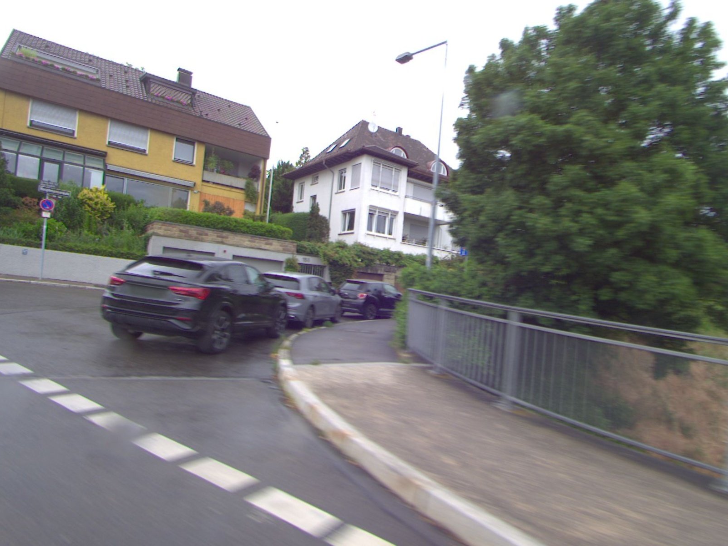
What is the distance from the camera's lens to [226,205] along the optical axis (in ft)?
94.1

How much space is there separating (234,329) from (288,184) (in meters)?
39.6

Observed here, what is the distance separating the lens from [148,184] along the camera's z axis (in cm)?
2620

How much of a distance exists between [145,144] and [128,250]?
7871 millimetres

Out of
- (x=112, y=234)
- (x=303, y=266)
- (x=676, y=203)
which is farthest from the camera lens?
(x=303, y=266)

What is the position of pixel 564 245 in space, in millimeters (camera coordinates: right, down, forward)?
(4422, -584, 9699)

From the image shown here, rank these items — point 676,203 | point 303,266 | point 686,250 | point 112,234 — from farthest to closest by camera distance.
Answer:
point 303,266 > point 112,234 > point 686,250 > point 676,203

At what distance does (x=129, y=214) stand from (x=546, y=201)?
20.3 meters

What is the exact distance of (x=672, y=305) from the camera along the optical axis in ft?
28.3

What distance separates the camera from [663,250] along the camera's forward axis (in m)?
8.00

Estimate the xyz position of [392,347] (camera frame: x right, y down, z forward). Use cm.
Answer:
(58, 145, 895)

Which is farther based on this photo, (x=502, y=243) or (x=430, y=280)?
(x=430, y=280)

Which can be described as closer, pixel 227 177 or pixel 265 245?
pixel 265 245

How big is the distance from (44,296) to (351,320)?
9.09 meters

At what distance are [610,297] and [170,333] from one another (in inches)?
303

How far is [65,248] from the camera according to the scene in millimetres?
19338

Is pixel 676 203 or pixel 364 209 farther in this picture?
pixel 364 209

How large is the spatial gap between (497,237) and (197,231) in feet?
54.2

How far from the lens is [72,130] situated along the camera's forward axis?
2416 cm

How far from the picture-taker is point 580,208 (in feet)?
25.8

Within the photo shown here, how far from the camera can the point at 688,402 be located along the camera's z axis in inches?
557

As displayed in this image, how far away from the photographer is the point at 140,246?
2130cm

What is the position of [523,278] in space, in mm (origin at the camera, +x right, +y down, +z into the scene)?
(3771, 124, 10436)
